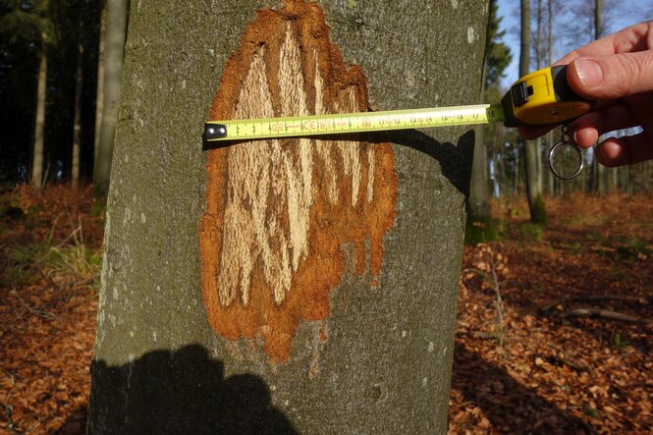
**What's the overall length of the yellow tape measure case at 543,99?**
2.1 inches

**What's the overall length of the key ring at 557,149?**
1.5 inches

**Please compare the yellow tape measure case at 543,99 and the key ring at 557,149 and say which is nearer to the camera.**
The yellow tape measure case

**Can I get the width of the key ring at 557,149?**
0.9 inches

